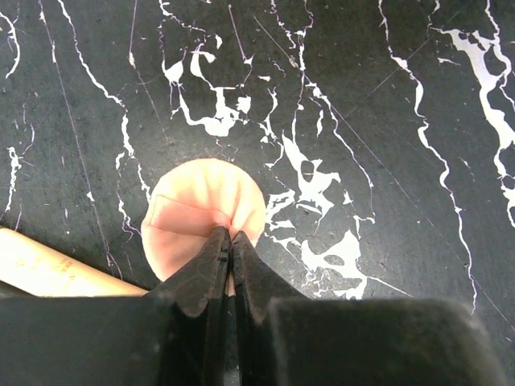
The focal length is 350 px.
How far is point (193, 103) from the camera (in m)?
0.155
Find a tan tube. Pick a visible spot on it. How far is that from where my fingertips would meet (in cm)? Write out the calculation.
Where the fingertips would meet: at (230, 237), depth: about 14.9 cm
Tan tube: at (8, 256), depth: about 13.4 cm
Ahead = object depth - fingertip depth = 13.4 - 14.9 = -1.5 cm
Right of the fingertips: about -8.6 cm
Down from the fingertips: about 0.6 cm
Straight-line distance = sqrt(ahead^2 + right^2 + down^2) = sqrt((-1.5)^2 + (-8.6)^2 + 0.6^2) = 8.8 cm
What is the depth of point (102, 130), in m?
0.152
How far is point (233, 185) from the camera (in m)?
0.151
